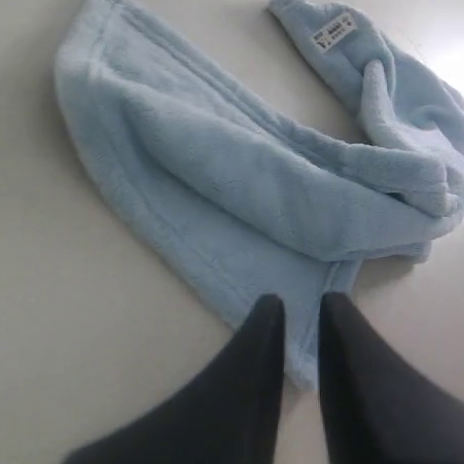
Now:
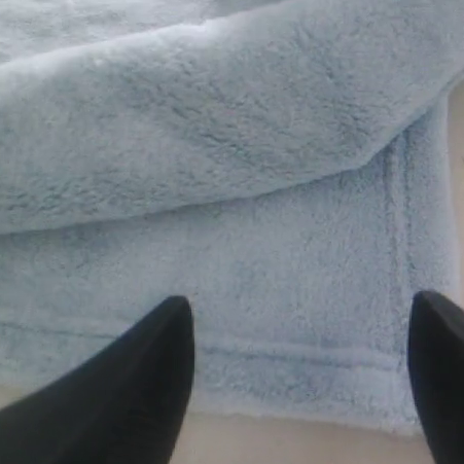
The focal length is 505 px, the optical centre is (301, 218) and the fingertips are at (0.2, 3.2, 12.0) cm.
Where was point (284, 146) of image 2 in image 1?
[310, 228]
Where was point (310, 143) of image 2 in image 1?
[317, 234]
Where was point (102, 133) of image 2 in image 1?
[256, 176]
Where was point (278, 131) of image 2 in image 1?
[314, 220]
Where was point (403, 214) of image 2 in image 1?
[326, 292]
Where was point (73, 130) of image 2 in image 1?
[245, 167]
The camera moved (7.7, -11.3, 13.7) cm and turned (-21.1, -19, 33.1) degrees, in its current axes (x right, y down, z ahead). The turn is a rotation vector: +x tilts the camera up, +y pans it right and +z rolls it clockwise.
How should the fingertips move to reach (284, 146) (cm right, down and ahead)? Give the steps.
Match in image 1: (310, 228)
Lens distortion: small
With the camera's turn undone = (310, 228) rotated by (21.1, 19, -33.1) degrees = (430, -22)
Disparity in y = -22 - 146 = -168 px
Pixels from centre = -22 - 218 = -240 px
Depth = (focal length × move down - pixels from centre × move ahead) / disparity = (505 × (-11.3) - (-240) × 13.7) / (-168) = (-5706.5 - (-3288)) / (-168) = -2418.5 / (-168) = 14.4 cm
Right of the camera = (x - centre x) × depth / focal length = (284 - 301) × 14.4 / 505 = -0.5 cm
Down from the camera = (y - centre y) × depth / focal length = (146 - 218) × 14.4 / 505 = -2.1 cm
From the fingertips = (right, down, depth) - fingertips = (-0.5, -2.1, 14.4) - (0.2, 3.2, 12.0) = (-0.7, -5.3, 2.4) cm
Would the fingertips close on that exact spot? no
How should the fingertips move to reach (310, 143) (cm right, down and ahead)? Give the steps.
Match in image 1: (317, 234)
Lens distortion: small
With the camera's turn undone = (317, 234) rotated by (21.1, 19, -33.1) degrees = (441, -21)
Disparity in y = -21 - 143 = -164 px
Pixels from centre = -21 - 218 = -239 px
Depth = (focal length × move down - pixels from centre × move ahead) / disparity = (505 × (-11.3) - (-239) × 13.7) / (-164) = (-5706.5 - (-3274.3)) / (-164) = -2432.2 / (-164) = 14.8 cm
Right of the camera = (x - centre x) × depth / focal length = (310 - 301) × 14.8 / 505 = 0.3 cm
Down from the camera = (y - centre y) × depth / focal length = (143 - 218) × 14.8 / 505 = -2.2 cm
From the fingertips = (right, down, depth) - fingertips = (0.3, -2.2, 14.8) - (0.2, 3.2, 12.0) = (0.1, -5.4, 2.8) cm
Would the fingertips close on that exact spot? no
